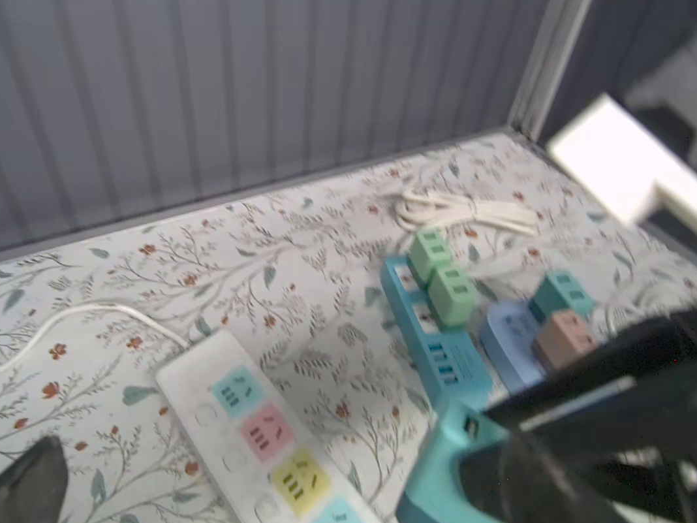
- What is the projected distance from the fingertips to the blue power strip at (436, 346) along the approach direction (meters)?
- Around 0.252 m forward.
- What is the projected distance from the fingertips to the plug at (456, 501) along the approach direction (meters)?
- Around 0.034 m forward.
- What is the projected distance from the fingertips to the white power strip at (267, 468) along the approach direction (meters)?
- Around 0.154 m forward.
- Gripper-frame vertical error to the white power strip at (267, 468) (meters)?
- Move 0.225 m down.
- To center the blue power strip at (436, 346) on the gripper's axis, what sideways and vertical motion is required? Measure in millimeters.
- Shift 148 mm right and 206 mm down.
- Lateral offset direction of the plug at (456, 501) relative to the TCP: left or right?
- The answer is right.
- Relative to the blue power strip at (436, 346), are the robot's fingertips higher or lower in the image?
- In the image, the robot's fingertips appear lower than the blue power strip at (436, 346).
